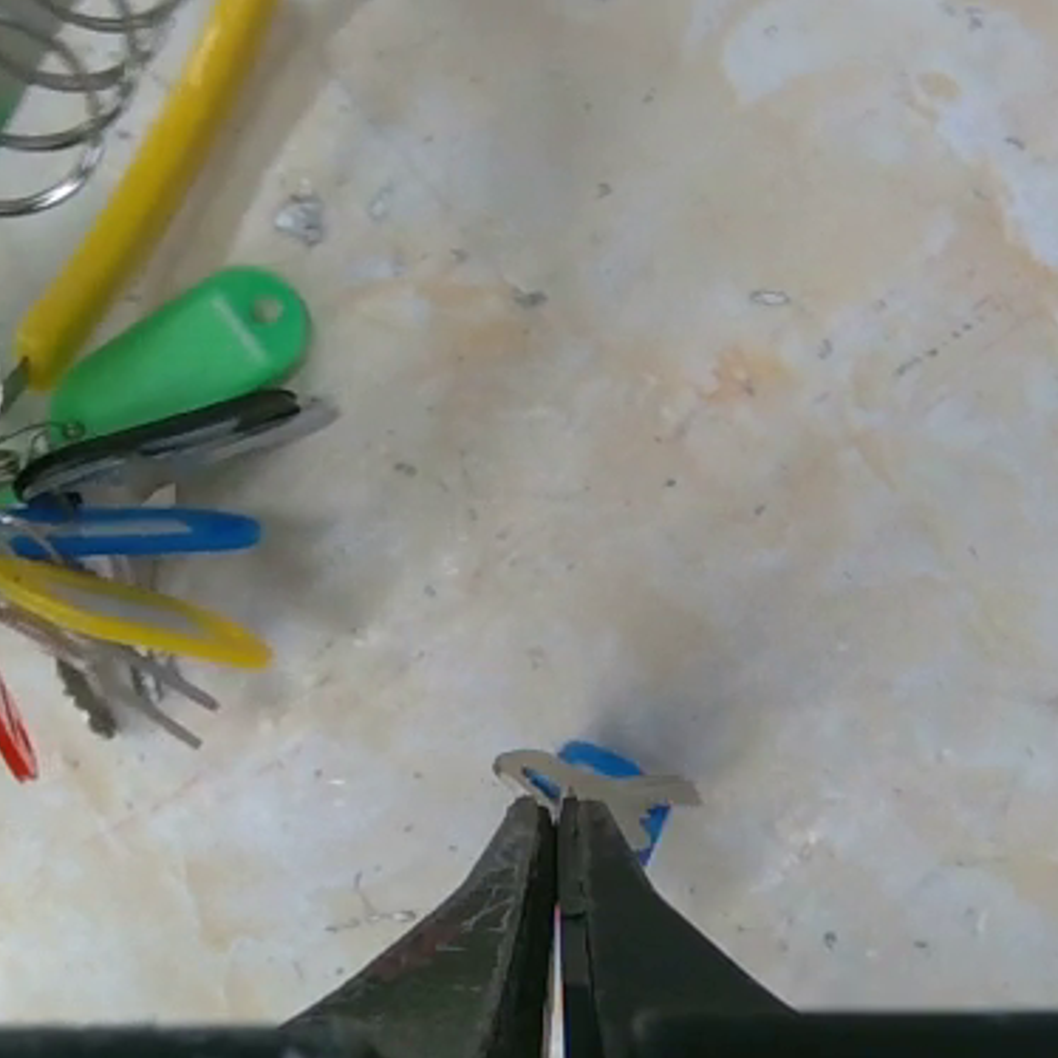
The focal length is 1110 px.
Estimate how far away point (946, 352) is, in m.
0.20
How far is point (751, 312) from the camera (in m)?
0.20
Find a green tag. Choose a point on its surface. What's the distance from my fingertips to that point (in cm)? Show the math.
Where the fingertips would meet: pixel (566, 822), depth ≈ 14.9 cm
Green tag: pixel (233, 335), depth ≈ 19.5 cm
Forward = object depth − fingertip depth = 19.5 − 14.9 = 4.6 cm
Right of the fingertips ≈ -6.0 cm
Down from the fingertips ≈ -7.9 cm
Straight-line distance = √(forward² + right² + down²) = √(4.6² + (-6.0)² + (-7.9)²) = 10.9 cm
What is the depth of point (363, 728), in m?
0.21
